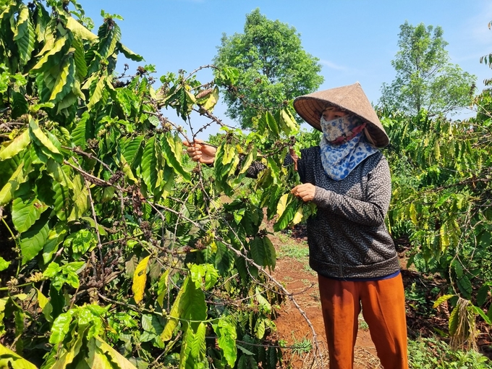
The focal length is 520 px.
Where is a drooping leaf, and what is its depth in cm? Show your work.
Pixel: (24, 35)
Edge pixels: (22, 3), (25, 64)
Size in pixels = sqrt((25 - 22)**2 + (64 - 3)**2) = 61 px
Real size ~ 21.5 cm
Depth = focal length * real size / size in pixels = 520 * 21.5 / 61 = 183.3 cm
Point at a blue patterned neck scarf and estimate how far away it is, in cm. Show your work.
Pixel: (344, 150)
Edge pixels: (339, 180), (346, 115)
Size in pixels = sqrt((346 - 339)**2 + (180 - 115)**2) = 65 px
Real size ~ 28.9 cm
Depth = focal length * real size / size in pixels = 520 * 28.9 / 65 = 231.2 cm
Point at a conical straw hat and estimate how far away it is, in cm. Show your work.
Pixel: (344, 103)
Edge pixels: (299, 96), (382, 124)
Size in pixels = sqrt((382 - 299)**2 + (124 - 96)**2) = 88 px
Real size ~ 39.2 cm
Depth = focal length * real size / size in pixels = 520 * 39.2 / 88 = 231.6 cm
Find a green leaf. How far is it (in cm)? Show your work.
Pixel: (186, 308)
Edge pixels: (165, 341), (198, 288)
Size in pixels = sqrt((198 - 165)**2 + (341 - 288)**2) = 62 px
Real size ~ 18.8 cm
Depth = focal length * real size / size in pixels = 520 * 18.8 / 62 = 157.7 cm
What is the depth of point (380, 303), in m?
2.28
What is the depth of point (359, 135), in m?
2.33
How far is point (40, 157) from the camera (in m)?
1.39
